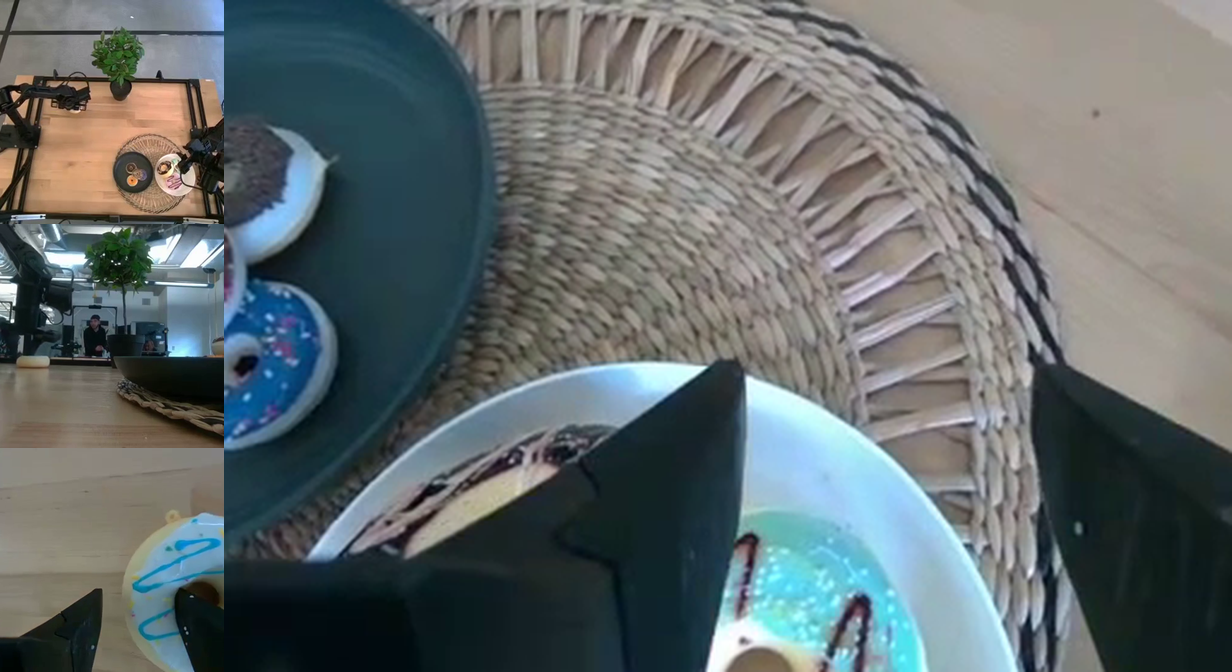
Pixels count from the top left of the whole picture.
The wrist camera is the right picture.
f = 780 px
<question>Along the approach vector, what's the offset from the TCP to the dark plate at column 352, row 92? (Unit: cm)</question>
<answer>Something like 17.6 cm.</answer>
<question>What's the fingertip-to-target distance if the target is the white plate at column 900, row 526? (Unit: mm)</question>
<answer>Estimated at 106 mm.</answer>
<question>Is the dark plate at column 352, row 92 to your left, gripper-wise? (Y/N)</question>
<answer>Y</answer>
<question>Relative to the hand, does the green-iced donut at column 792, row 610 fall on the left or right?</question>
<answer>That's left.</answer>
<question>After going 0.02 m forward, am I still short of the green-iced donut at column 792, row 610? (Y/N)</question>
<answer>Y</answer>
